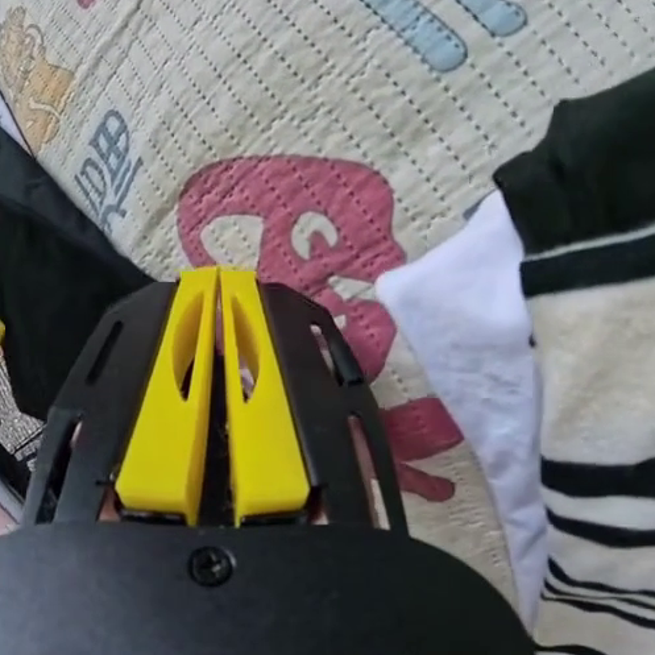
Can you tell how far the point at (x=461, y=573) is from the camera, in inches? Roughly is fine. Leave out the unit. 2
